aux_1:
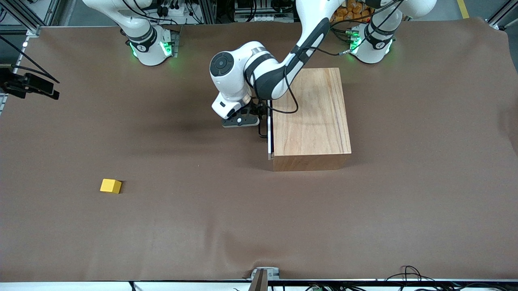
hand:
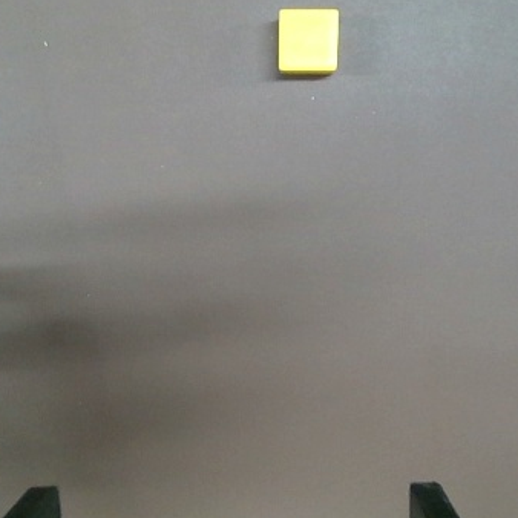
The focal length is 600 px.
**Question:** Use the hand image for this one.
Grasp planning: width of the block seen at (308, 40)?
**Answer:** 5.4 cm

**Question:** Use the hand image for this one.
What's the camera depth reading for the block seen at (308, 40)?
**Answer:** 50.6 cm

